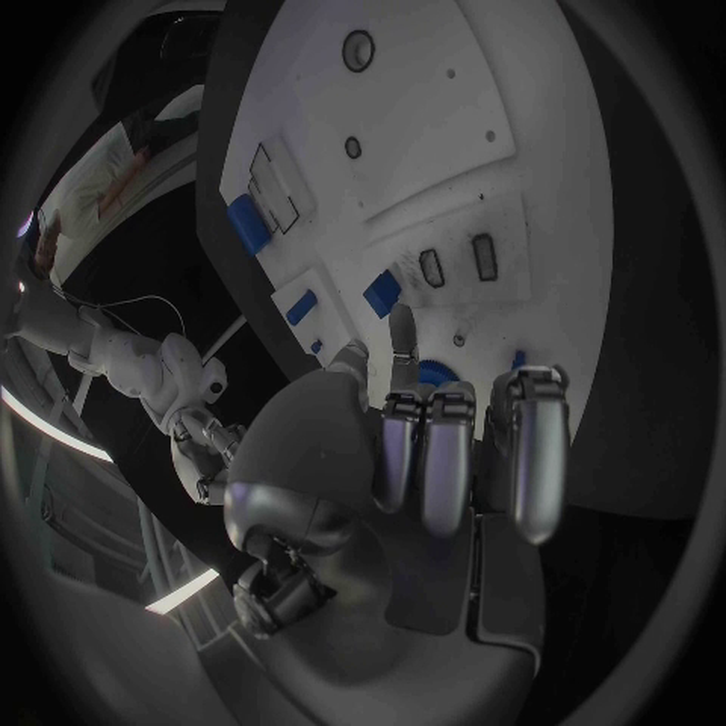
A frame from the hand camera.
For the spot at pixel (430,239) and the spot at pixel (524,266), how much farther from the camera is the first in cm? Answer: roughly 2.9 cm
Please tell me the depth of the spot at pixel (468,300) as seen from the camera. [cm] Answer: roughly 13.0 cm
Which one is farther, camera-wise: the spot at pixel (227,322) or the spot at pixel (487,301)? Answer: the spot at pixel (227,322)
Report the depth value at the spot at pixel (515,285). [cm] Answer: roughly 10.1 cm
What's the depth to the spot at pixel (233,328) in cm? Answer: roughly 134.7 cm
The spot at pixel (524,266) and the spot at pixel (515,285): distance in cm? Answer: roughly 1.2 cm
